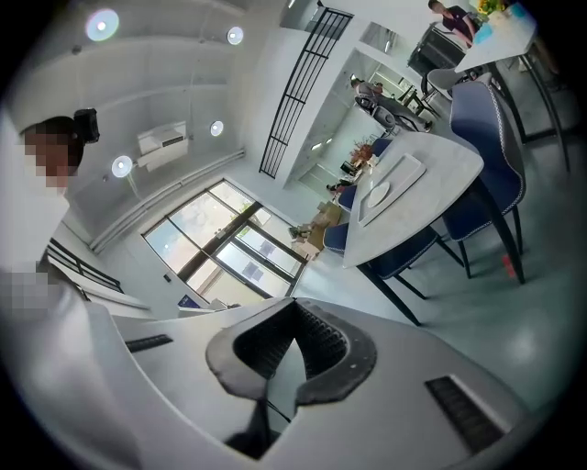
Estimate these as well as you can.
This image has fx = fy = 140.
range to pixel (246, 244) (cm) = 398.7
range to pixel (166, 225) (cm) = 327.1
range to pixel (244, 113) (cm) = 385.0
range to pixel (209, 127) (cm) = 345.4
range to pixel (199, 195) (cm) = 413.8
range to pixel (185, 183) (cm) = 361.2
